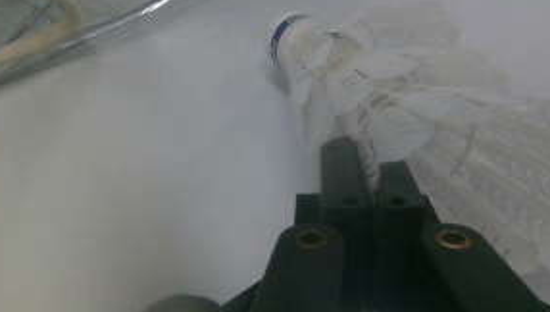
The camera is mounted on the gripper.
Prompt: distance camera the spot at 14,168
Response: approximately 0.188 meters

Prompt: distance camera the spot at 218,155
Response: approximately 0.168 meters

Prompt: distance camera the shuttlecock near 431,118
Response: approximately 0.109 meters

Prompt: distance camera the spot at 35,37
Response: approximately 0.223 meters

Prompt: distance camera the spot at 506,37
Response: approximately 0.173 meters

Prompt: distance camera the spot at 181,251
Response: approximately 0.146 meters

